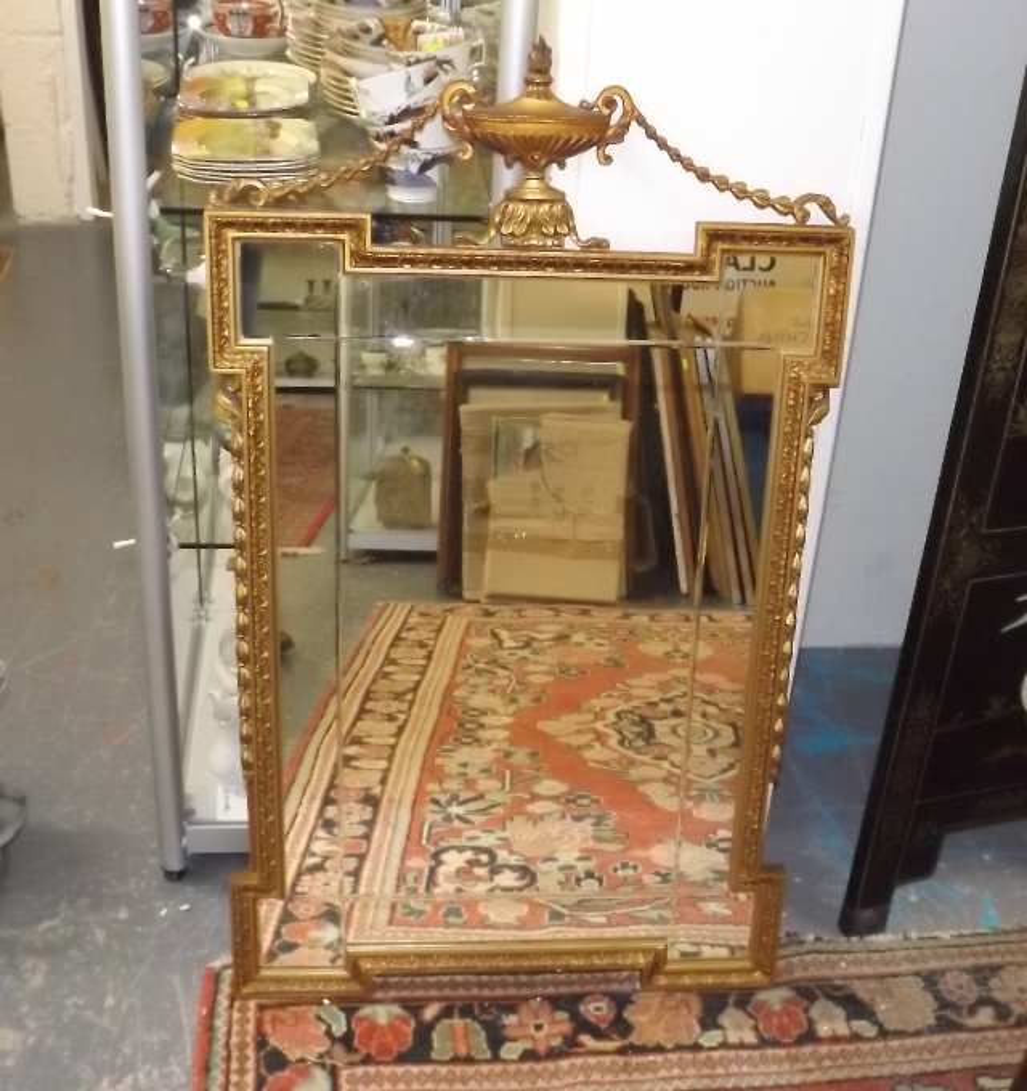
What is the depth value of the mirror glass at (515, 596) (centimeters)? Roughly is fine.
250 cm

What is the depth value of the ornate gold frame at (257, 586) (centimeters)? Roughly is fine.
240 cm

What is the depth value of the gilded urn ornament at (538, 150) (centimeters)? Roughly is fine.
225 cm

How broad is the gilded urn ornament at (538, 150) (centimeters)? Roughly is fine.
24 cm

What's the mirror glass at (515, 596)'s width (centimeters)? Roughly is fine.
60 cm

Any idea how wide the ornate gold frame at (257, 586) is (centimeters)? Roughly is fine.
68 cm

